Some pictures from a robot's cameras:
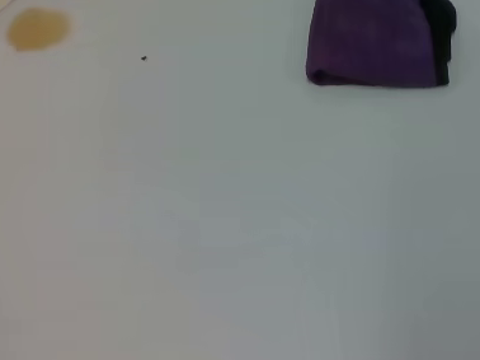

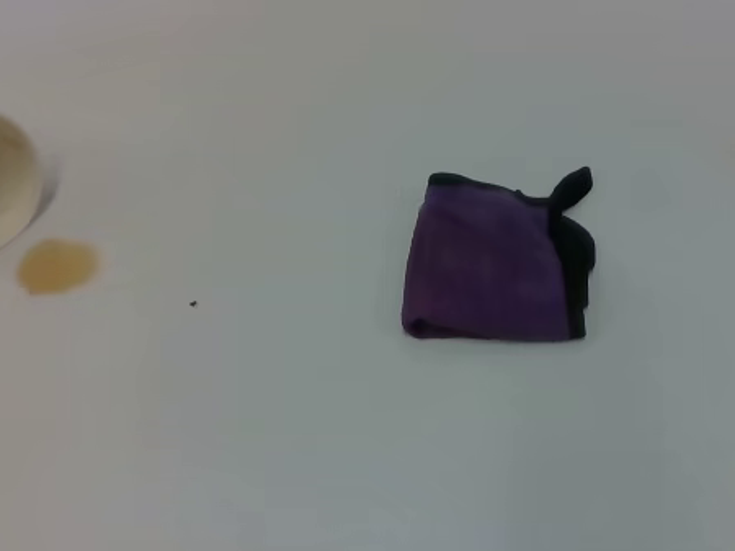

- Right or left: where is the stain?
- left
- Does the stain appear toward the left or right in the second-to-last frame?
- left
